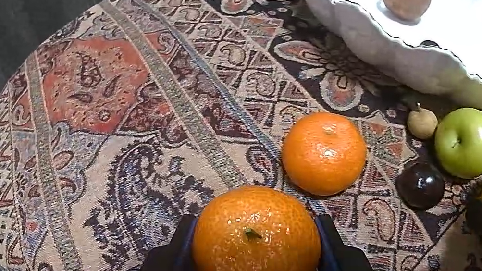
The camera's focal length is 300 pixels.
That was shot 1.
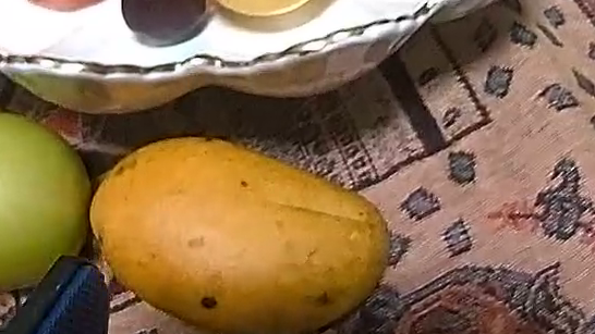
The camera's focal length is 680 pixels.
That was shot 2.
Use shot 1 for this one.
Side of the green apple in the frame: right.
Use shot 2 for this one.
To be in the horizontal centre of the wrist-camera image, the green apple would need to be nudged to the right.
